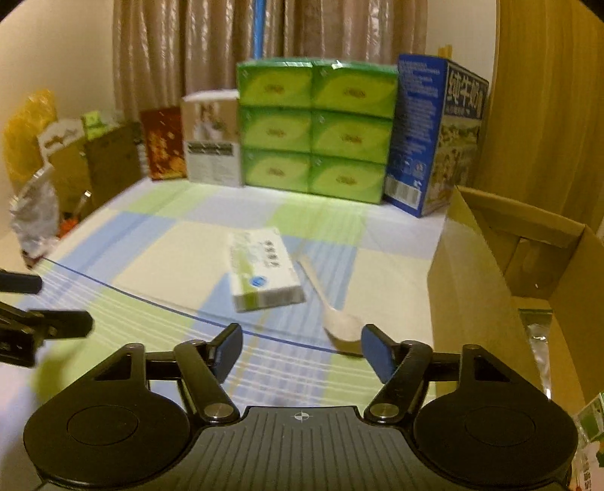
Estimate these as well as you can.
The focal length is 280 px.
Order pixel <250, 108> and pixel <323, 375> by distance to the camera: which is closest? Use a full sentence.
From the camera's viewpoint, the closer of pixel <250, 108> and pixel <323, 375> is pixel <323, 375>.
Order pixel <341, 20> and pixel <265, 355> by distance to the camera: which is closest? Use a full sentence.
From the camera's viewpoint, the closer of pixel <341, 20> and pixel <265, 355> is pixel <265, 355>.
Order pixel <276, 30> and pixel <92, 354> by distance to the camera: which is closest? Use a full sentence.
From the camera's viewpoint, the closer of pixel <276, 30> and pixel <92, 354> is pixel <92, 354>.
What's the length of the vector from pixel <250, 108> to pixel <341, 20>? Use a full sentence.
The straight-line distance between pixel <250, 108> and pixel <341, 20> is 105.7 centimeters.
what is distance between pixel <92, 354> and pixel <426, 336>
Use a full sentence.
The segment joining pixel <92, 354> and pixel <426, 336> has a length of 34.7 centimeters.
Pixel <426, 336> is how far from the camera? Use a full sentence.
By my estimate, pixel <426, 336> is 26.4 centimeters from the camera.
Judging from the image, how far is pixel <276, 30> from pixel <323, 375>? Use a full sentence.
The 3D distance between pixel <276, 30> and pixel <323, 375> comes to 143.0 centimeters.
